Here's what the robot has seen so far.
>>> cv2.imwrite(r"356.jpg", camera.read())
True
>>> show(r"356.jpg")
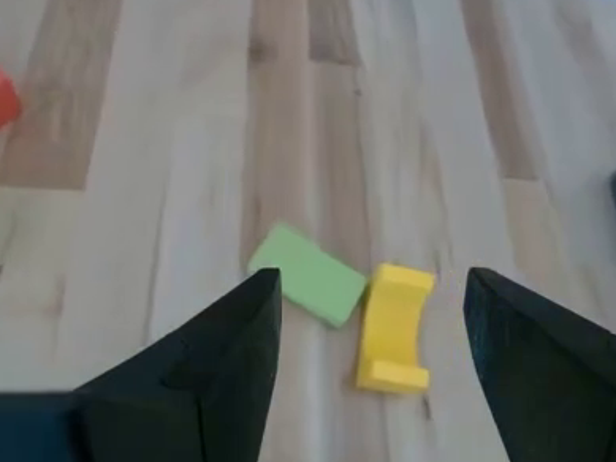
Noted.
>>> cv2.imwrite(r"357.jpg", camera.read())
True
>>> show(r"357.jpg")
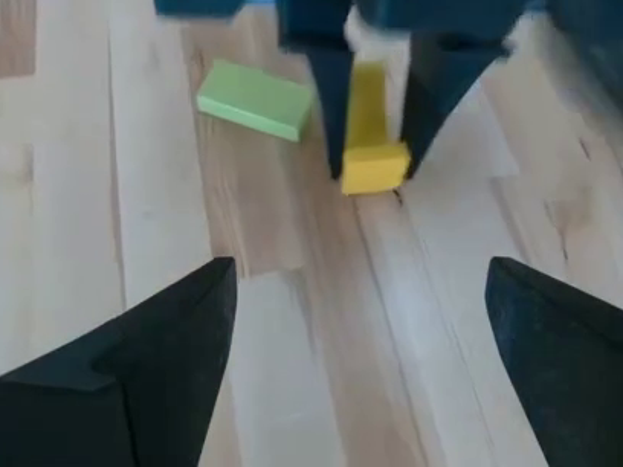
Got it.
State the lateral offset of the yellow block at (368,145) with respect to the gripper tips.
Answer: 13 mm right
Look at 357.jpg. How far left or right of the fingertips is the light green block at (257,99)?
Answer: 45 mm left
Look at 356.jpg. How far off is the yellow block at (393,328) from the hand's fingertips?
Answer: 176 mm
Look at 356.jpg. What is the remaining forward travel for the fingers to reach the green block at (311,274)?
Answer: 153 mm
